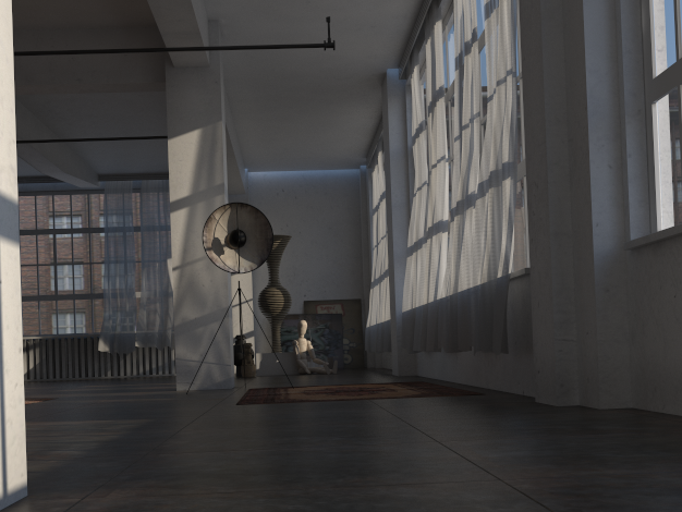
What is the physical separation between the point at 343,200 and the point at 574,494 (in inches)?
684

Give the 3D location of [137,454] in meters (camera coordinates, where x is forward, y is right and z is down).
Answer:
(3.57, -0.76, 0.75)

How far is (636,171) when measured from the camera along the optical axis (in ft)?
16.6

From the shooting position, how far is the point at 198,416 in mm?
5698

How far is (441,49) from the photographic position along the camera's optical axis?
9.85 m

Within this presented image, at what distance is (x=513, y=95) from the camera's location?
6644mm

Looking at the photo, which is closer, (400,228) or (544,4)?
(544,4)

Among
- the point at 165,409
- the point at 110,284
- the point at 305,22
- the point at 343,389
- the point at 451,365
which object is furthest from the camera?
the point at 110,284

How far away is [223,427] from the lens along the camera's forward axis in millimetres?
4760

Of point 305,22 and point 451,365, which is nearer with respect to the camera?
point 451,365

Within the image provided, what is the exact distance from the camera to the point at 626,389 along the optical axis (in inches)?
198

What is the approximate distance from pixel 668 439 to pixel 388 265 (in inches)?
390

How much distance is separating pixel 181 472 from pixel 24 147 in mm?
12150

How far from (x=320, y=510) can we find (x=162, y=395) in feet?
23.2

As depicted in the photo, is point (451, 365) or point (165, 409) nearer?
point (165, 409)

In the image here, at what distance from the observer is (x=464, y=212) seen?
26.4 ft

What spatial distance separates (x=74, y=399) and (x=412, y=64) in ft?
18.4

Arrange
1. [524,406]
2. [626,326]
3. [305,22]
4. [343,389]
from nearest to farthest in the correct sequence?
[626,326], [524,406], [343,389], [305,22]

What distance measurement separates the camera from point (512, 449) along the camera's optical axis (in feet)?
10.7

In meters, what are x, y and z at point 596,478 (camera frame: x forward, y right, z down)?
(2.48, 0.67, 0.58)

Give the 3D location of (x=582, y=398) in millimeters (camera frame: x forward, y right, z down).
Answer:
(5327, 1346, 792)

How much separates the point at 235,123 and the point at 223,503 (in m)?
13.3

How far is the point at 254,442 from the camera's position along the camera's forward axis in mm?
3874
